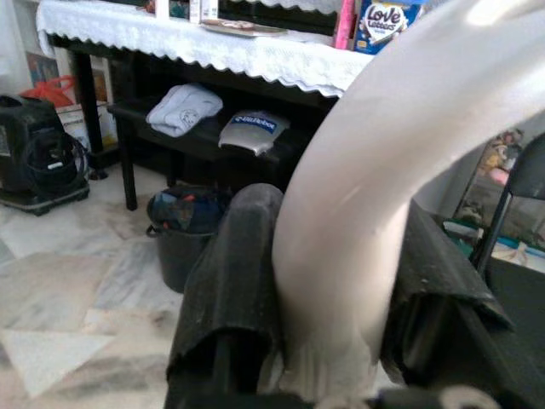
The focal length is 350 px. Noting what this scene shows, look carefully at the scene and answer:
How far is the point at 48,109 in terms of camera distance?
1255 mm

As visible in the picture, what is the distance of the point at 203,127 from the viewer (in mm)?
1085

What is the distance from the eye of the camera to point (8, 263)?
1.080m

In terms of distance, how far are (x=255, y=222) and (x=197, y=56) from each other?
3.573ft

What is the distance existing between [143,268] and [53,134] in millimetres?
592

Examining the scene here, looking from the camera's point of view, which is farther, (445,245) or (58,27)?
(58,27)

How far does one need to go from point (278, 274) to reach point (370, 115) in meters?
0.033

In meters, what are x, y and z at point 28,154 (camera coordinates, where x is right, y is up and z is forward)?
(-0.847, 0.150, 1.183)

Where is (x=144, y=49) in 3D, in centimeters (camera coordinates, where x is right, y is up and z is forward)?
(-42.2, 48.2, 111.9)

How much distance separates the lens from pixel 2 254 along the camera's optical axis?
1112mm

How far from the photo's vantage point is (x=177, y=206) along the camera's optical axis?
3.311 ft

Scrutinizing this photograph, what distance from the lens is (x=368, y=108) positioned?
0.208 ft

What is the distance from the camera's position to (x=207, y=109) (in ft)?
3.682

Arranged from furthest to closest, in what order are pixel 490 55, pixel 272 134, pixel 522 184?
pixel 272 134 > pixel 522 184 > pixel 490 55

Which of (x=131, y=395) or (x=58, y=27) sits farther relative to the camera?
(x=58, y=27)

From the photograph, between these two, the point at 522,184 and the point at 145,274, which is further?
the point at 145,274

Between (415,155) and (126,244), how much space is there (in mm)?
1301

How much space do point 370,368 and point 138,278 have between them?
115.1 centimetres

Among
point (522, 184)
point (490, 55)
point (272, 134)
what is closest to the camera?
point (490, 55)

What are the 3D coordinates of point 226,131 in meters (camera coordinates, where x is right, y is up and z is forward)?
(-0.141, 0.199, 1.031)

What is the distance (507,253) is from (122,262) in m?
1.245

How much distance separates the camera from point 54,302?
98.8 centimetres

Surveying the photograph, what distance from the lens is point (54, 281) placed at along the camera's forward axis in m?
1.046
